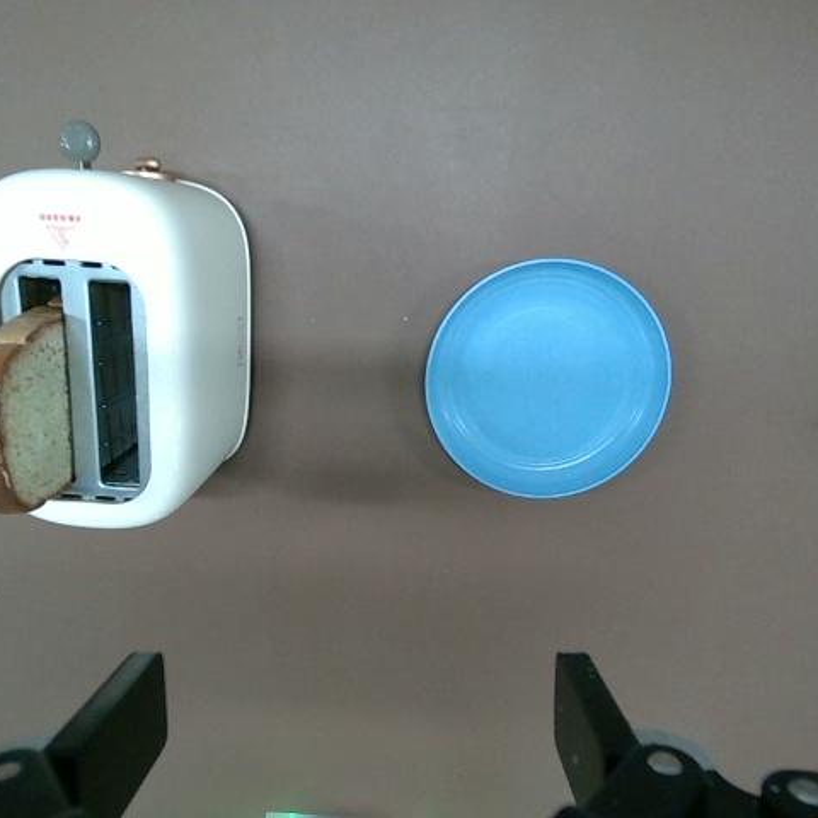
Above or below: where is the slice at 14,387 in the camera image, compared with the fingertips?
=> above
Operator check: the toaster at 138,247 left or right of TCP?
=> left
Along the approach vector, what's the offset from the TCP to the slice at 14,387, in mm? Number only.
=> 187
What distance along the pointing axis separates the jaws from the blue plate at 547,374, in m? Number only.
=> 0.394
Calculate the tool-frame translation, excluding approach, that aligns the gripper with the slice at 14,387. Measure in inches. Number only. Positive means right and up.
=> [-7.7, 2.4]
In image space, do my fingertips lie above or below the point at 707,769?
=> above
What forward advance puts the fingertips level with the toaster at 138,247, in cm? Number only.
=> 22.7
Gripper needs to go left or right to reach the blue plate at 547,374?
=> right
